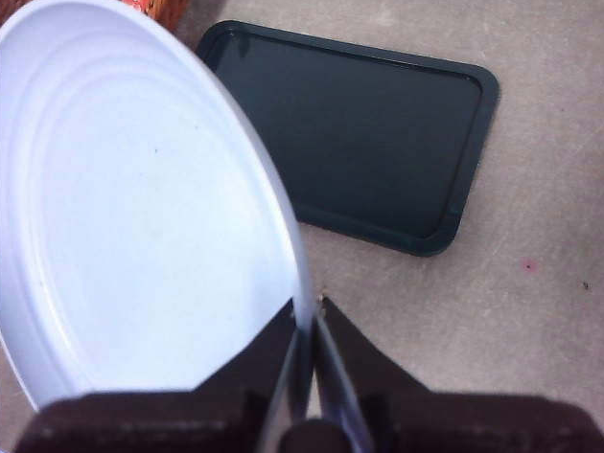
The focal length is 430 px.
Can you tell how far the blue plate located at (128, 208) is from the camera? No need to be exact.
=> That's 18 cm.
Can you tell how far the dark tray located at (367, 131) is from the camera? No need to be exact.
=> That's 35 cm.
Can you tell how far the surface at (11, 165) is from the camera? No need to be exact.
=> That's 20 cm.
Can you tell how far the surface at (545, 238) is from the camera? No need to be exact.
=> That's 31 cm.
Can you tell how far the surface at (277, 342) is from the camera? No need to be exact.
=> That's 10 cm.
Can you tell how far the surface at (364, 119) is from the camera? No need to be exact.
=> That's 36 cm.
